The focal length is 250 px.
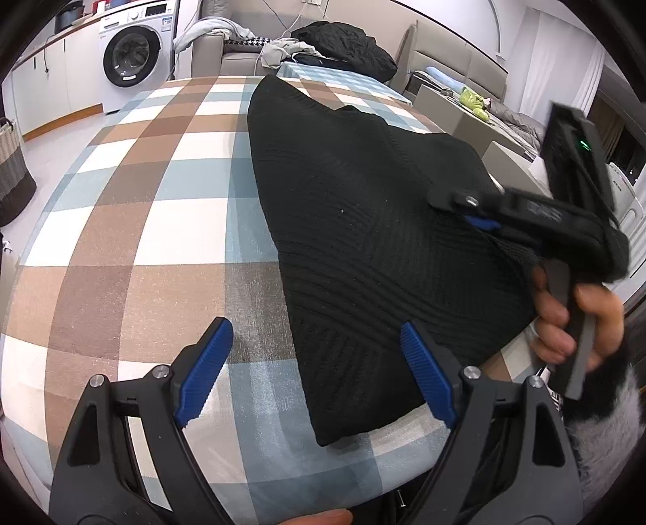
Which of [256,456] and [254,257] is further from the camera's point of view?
[254,257]

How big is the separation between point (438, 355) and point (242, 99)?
0.48 m

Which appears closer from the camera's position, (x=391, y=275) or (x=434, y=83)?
(x=391, y=275)

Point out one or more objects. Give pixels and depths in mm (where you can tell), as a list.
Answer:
- black knit garment (363, 226): 157 mm
- washing machine (133, 53)
- checked tablecloth (141, 202): 182 mm
- woven basket (12, 170)

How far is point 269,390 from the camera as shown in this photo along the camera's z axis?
0.12 m

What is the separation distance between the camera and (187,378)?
0.07 m

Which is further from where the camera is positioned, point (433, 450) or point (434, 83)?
point (434, 83)

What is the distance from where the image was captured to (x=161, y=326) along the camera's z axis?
0.13 m

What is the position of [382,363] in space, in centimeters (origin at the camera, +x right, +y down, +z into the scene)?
(3.4, 5.6, 11.5)

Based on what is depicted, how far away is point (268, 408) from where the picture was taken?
0.371ft

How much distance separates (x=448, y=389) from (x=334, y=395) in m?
0.06

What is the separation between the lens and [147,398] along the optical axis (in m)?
0.05

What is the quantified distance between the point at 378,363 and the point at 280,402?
0.188 ft

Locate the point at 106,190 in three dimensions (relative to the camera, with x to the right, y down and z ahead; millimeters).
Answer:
(-216, -66, 181)

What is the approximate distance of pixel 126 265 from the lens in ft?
0.47

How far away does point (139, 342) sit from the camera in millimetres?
115

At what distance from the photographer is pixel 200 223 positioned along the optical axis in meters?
0.18

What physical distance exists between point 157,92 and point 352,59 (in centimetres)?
170.2
